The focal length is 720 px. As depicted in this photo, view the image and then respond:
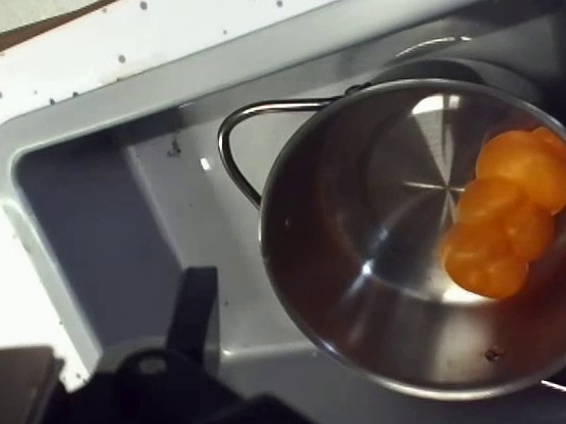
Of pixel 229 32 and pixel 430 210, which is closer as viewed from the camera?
pixel 229 32

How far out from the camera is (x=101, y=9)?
0.26 m

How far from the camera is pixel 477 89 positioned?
0.709 feet

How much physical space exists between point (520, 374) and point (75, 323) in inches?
7.76

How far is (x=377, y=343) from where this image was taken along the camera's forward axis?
29.5cm

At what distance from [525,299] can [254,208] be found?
0.428 ft

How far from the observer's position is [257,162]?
318 mm

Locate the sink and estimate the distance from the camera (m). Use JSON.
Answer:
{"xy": [215, 239], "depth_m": 0.359}

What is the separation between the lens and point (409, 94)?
0.24 m

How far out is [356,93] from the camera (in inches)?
9.34

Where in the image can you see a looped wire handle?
(279, 106)

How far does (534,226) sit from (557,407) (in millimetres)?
75

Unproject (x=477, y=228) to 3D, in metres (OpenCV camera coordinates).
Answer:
(0.069, 0.006, 0.253)

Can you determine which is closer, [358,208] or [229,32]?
[229,32]

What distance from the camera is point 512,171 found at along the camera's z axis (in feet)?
0.80

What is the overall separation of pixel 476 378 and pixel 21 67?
0.21m

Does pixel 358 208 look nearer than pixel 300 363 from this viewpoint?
Yes

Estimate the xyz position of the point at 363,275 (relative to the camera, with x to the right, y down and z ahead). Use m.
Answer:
(0.034, 0.027, 0.307)

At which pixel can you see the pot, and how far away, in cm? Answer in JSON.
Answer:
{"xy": [347, 259], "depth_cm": 30.5}

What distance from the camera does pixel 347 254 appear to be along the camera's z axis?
305 millimetres
